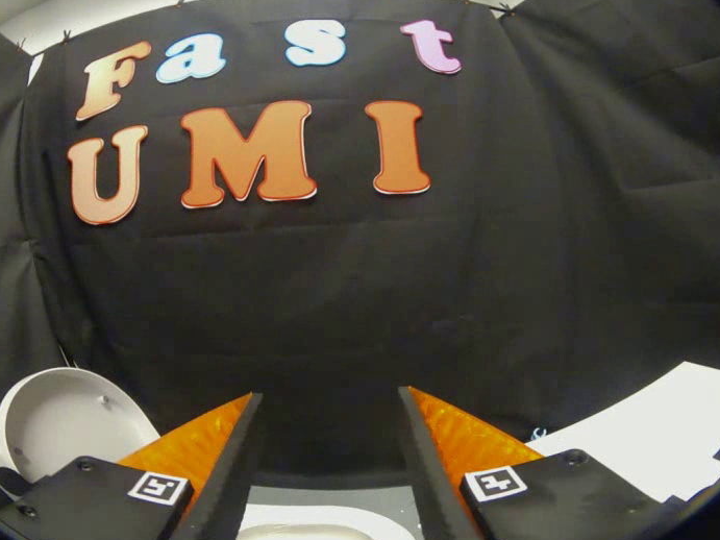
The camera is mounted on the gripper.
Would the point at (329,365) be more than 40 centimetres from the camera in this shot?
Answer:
yep
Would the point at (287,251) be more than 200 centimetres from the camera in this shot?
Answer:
nope
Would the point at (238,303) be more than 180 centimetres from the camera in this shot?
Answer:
nope
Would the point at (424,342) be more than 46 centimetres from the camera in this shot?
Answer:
yep
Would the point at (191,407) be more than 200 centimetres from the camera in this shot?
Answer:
nope
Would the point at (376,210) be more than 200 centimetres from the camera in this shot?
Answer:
nope
